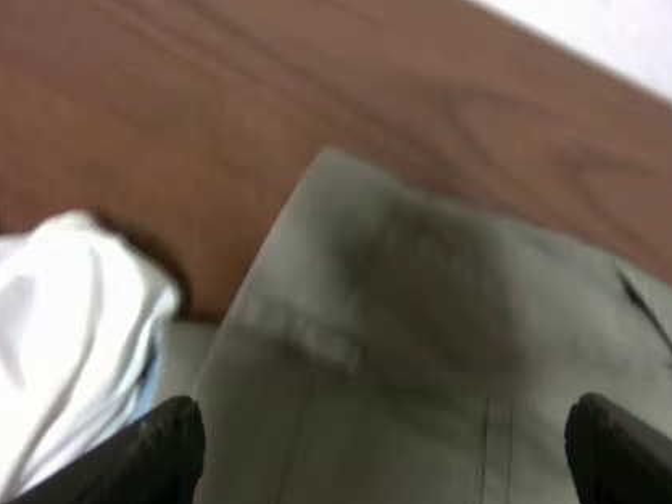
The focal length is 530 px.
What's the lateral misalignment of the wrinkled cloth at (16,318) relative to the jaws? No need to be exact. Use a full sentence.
The side-to-side move that centers the gripper on the wrinkled cloth at (16,318) is 12 centimeters left.

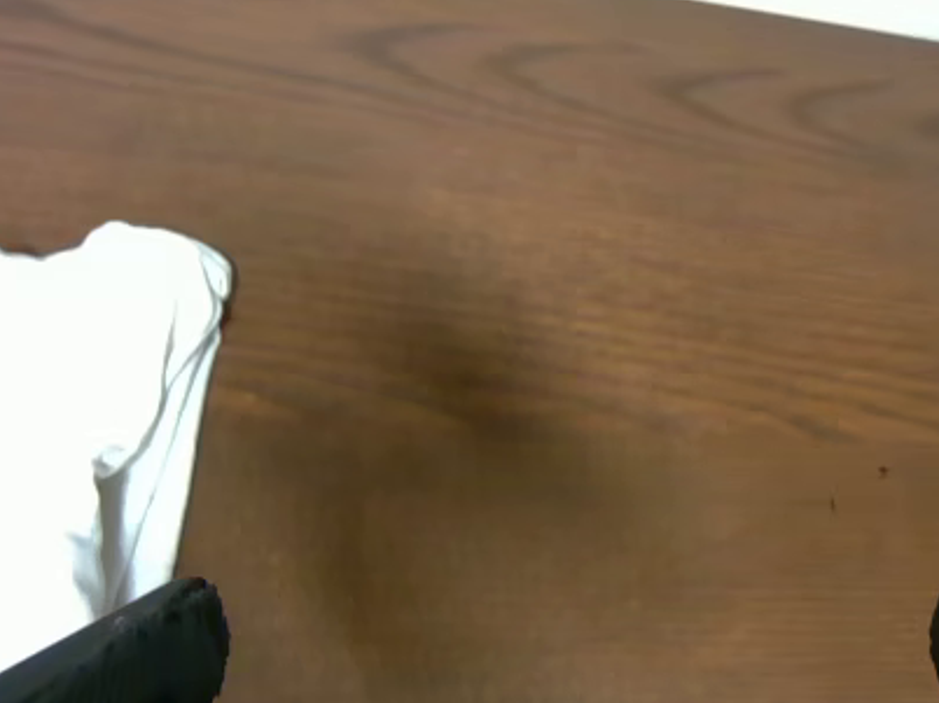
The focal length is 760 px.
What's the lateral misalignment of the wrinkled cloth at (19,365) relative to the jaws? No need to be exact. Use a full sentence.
The side-to-side move that centers the gripper on the wrinkled cloth is 22 centimeters left.

